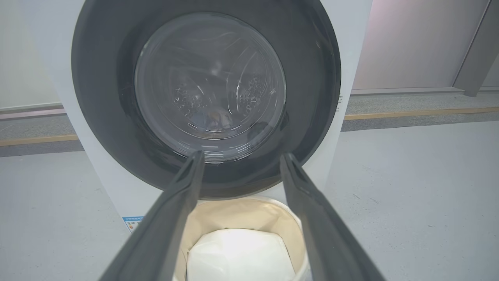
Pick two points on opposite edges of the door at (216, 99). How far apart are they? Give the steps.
Actual span ≈ 44.9 cm
Endpoints: (78, 99), (337, 99)
Span in the image = 337 - 78 = 259 px
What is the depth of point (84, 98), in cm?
29.8
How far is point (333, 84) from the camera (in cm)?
34.6
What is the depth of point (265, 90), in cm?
38.4
